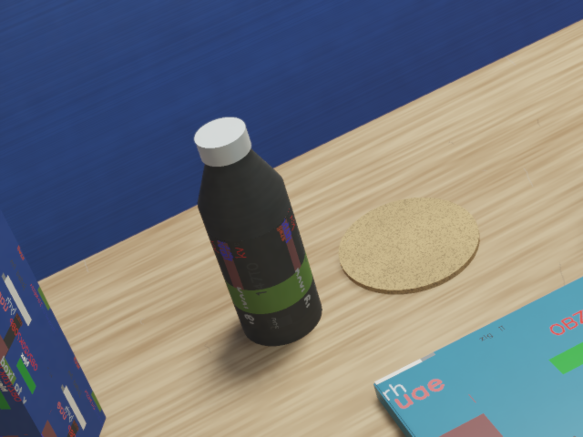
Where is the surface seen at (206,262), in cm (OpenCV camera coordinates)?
(-6.0, 3.1, 77.6)

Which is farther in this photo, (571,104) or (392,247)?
(571,104)

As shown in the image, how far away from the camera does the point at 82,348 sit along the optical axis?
735mm

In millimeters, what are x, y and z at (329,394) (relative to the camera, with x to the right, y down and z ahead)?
(22, 104, 648)

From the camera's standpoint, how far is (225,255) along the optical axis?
653 mm

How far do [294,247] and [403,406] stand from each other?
0.117m

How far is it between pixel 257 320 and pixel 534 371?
17.3cm

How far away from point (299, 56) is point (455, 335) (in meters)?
0.455

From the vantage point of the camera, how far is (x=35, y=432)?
600mm

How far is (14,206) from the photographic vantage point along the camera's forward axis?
3.261 ft

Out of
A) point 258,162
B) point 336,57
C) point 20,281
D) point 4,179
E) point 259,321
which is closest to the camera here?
point 20,281

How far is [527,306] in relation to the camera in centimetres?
64.8

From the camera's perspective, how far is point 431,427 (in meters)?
0.594

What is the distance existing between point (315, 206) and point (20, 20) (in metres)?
0.312

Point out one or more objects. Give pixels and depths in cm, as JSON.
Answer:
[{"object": "bottle", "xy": [255, 237], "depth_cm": 63.9}]

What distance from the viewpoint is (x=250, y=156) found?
0.631 meters

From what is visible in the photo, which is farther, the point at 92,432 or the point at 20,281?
the point at 92,432

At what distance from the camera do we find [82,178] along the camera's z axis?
1.010 m
